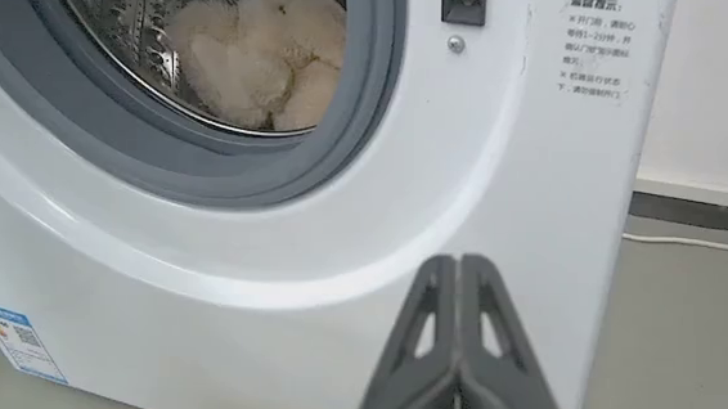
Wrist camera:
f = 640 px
Given the plush at (259,58) and pixel (362,125), the farther one from the lens is the plush at (259,58).
Given pixel (547,88) and pixel (319,104), the farther one from the lens is pixel (319,104).
Given pixel (423,22) and pixel (693,383), the farther one from the lens is pixel (693,383).
Pixel (148,367) sits 623 mm from the camera.
Pixel (143,104) appears at a camera distance of 544 mm.
From pixel (547,88) to the plush at (259,58) it is 370 mm.
